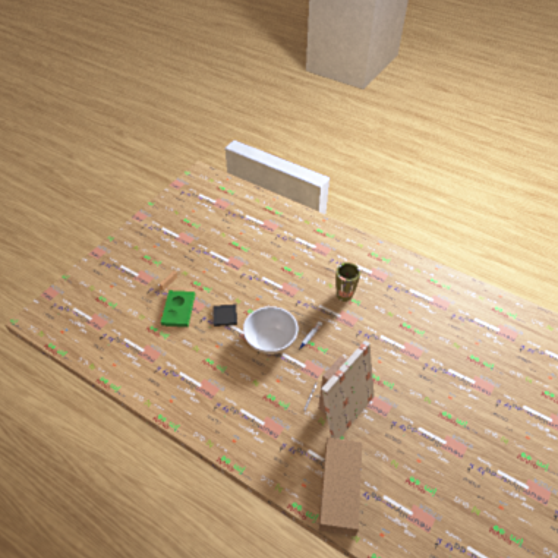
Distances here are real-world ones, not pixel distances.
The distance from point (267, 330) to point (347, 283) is 205 millimeters.
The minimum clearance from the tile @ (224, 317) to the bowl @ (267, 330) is 35 millimeters.
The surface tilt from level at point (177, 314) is 3°.
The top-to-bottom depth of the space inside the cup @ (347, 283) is 81 millimeters.
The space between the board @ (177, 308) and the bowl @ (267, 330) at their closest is 132 millimeters.
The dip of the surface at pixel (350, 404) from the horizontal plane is 77°.
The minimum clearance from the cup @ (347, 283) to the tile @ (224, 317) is 230 millimeters.
